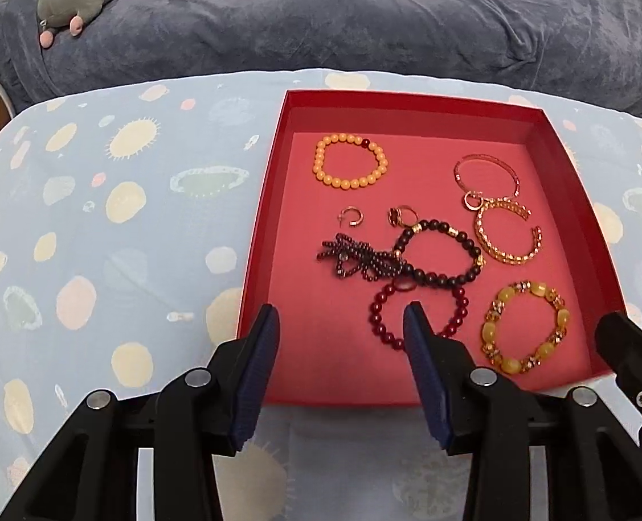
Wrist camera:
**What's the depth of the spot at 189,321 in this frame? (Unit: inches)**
9.0 in

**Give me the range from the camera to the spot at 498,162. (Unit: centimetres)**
28.3 cm

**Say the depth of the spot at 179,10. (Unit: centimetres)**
63.3 cm

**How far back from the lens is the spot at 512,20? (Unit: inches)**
23.2 in

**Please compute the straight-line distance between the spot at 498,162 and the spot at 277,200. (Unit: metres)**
0.201 m

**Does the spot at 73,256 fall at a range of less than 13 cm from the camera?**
no

